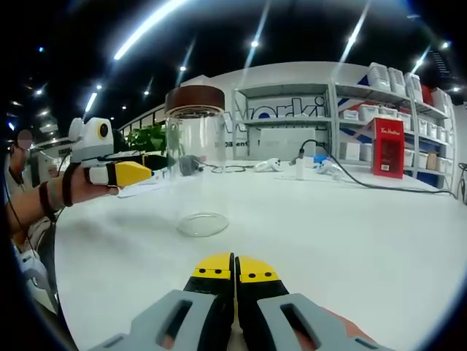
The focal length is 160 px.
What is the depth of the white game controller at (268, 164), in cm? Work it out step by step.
True size ~ 10.5 cm
Endpoints: (255, 165), (280, 164)
Apparent size = sqrt((280 - 255)**2 + (165 - 164)**2) = 25 px
Depth = focal length * true size / apparent size = 160 * 10.5 / 25 = 67.2 cm
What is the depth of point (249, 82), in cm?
256.6
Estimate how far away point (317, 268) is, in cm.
11.2
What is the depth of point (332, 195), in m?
0.303
